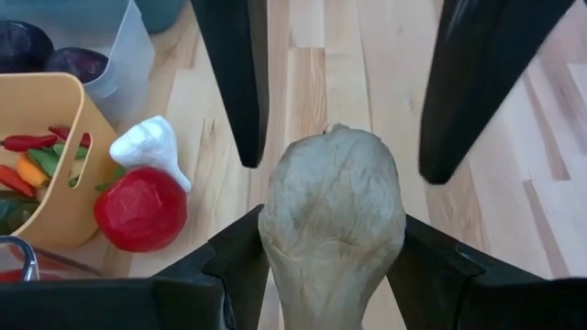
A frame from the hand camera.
Prompt: which is farther from the gripper fingertips, the loose white garlic or the red tomato @ (138, 210)?
Options: the loose white garlic | the red tomato
Response: the loose white garlic

Prompt: which object is farther from the fingertips, the orange-yellow basket @ (49, 119) or the pale grey-beige garlic bulb? just the name please.
Options: the orange-yellow basket | the pale grey-beige garlic bulb
Response: the orange-yellow basket

